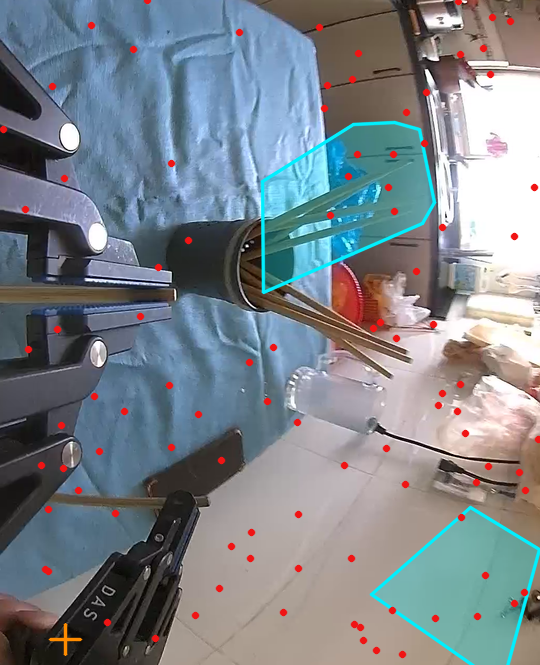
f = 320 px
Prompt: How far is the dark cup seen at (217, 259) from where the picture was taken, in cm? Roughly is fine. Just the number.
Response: 26

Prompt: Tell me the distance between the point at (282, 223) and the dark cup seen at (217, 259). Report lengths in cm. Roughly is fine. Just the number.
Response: 6

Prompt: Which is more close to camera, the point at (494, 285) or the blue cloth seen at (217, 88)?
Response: blue cloth seen at (217, 88)

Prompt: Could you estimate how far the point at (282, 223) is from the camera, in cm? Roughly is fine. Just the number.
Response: 26

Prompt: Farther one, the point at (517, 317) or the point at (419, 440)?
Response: point at (517, 317)

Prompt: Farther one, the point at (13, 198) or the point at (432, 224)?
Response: point at (432, 224)

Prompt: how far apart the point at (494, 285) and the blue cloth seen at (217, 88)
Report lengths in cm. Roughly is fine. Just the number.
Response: 171

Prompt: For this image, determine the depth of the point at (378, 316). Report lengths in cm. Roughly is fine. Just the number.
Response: 124

